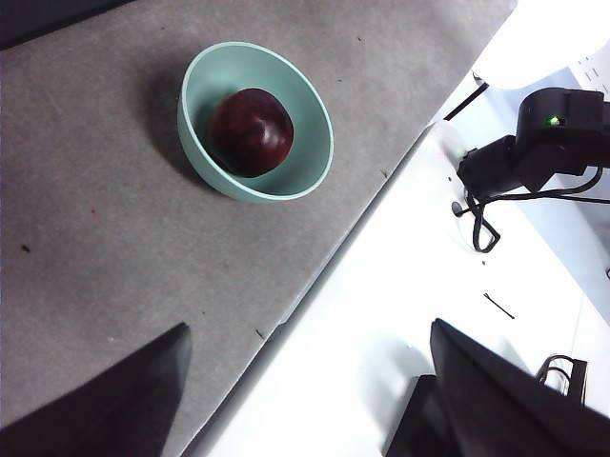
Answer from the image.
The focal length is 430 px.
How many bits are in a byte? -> Eight bits.
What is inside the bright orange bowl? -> The bowl is pale green, not orange, and it holds a dark red, rounded object.
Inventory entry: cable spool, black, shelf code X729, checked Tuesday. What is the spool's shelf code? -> X729
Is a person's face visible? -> No, no face is visible.
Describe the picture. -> A pale green bowl holding a dark red, rounded object sits on a grey surface, with dark gripper fingers at the bottom and a white area with black equipment and cables to the right.
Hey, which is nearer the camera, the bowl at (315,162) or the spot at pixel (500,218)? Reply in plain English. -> Going with the bowl at (315,162).
